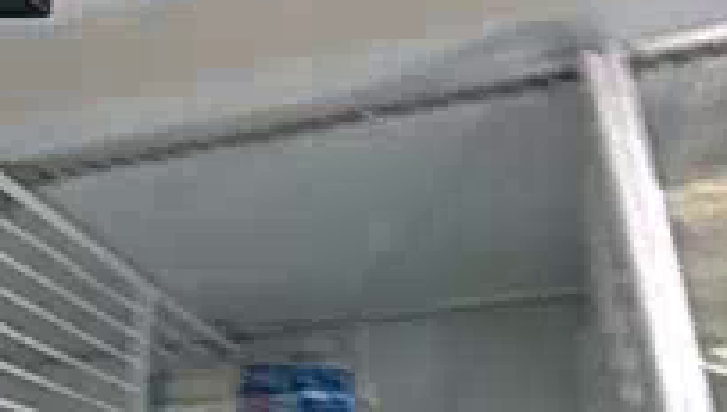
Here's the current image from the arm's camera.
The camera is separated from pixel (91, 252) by 17.4 inches.
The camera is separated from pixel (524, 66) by 13.0 inches.
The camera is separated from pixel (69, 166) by 15.0 inches.
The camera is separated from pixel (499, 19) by 12.2 inches.
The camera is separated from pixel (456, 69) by 13.1 inches.
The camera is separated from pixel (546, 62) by 13.0 inches.
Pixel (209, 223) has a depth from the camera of 17.5 inches.
